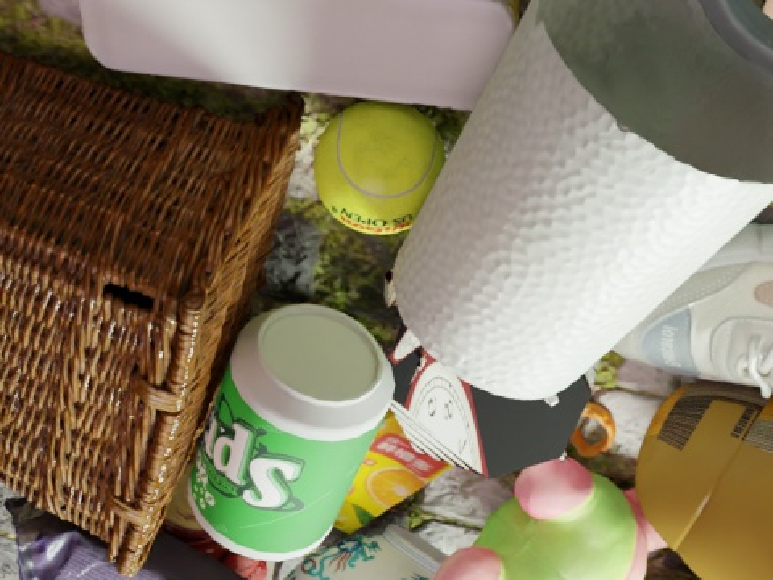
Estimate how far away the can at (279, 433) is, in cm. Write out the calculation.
Opposite edges: (337, 310), (241, 555)
Physical size ≈ 14.5 cm
Size in the image = sqrt((337 - 241)^2 + (555 - 310)^2) = 263 px
Focal length ≈ 1480 px
Depth = focal length * physical size / size in the image = 1480 * 14.5 / 263 = 81.6 cm
